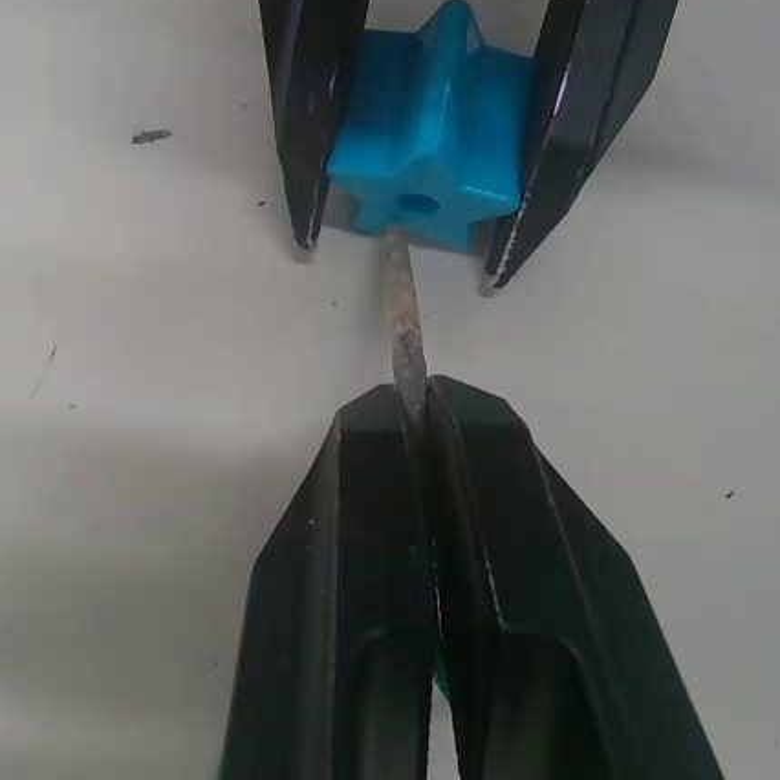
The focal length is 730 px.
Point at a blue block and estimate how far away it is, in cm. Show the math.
Position in the image: (425, 158)
Endpoints: (415, 231), (458, 1)
Size in pixels = √((458 − 415)² + (231 − 1)²) = 234 px
Real size ≈ 3.8 cm
Depth = focal length × real size / size in pixels = 730 × 3.8 / 234 = 11.9 cm
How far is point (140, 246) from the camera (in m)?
0.13
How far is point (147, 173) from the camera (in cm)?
13.4
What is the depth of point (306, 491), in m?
0.07
